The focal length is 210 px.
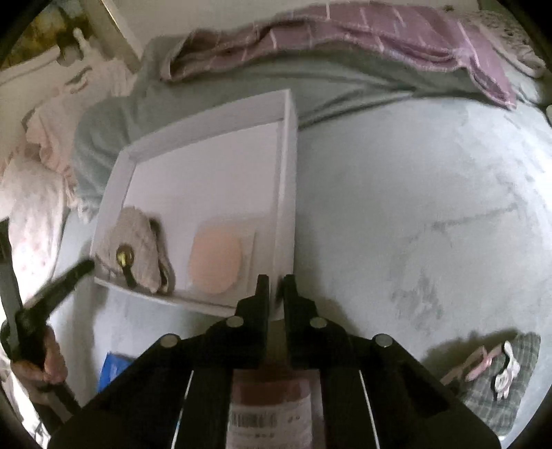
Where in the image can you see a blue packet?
(114,366)

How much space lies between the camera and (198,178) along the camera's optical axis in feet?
0.675

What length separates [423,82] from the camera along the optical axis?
18.9 centimetres

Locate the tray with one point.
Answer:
[288, 180]

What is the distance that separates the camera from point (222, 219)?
0.179 meters

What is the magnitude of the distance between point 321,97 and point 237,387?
0.269 metres

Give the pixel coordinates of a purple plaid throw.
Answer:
(345, 38)

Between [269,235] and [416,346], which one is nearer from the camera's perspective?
[416,346]

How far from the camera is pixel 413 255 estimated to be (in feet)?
0.421

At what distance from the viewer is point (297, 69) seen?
0.605ft

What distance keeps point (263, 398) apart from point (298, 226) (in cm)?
12.6

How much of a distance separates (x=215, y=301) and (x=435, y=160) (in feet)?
0.795

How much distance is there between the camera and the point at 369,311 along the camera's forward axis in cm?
12.2

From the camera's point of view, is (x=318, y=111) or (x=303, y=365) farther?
(x=318, y=111)

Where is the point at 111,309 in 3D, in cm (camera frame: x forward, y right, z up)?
(18.9, -19.9, -10.1)

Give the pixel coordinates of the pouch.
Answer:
[138, 242]

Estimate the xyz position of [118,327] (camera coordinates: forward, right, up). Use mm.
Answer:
(174, -177, -113)

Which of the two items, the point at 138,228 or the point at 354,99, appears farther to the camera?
the point at 354,99

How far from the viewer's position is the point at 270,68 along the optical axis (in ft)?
0.606

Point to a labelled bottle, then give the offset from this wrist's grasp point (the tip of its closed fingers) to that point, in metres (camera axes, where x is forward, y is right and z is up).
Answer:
(273, 397), offset (-0.051, -0.002, -0.045)

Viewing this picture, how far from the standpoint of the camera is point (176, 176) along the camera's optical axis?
0.220 meters

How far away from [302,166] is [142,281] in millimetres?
184
